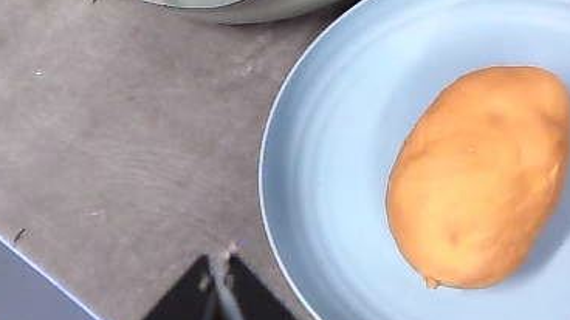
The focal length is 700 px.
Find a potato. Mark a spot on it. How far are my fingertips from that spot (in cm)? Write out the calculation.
Where the fingertips would meet: at (217, 272), depth ≈ 13.4 cm
Potato: at (476, 183), depth ≈ 25.6 cm
Forward = object depth − fingertip depth = 25.6 − 13.4 = 12.2 cm
Right of the fingertips ≈ 9.4 cm
Down from the fingertips ≈ -0.9 cm
Total distance = √(forward² + right² + down²) = √(12.2² + 9.4² + (-0.9)²) = 15.4 cm
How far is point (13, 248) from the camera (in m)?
0.395
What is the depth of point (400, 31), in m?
0.349
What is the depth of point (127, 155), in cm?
39.2
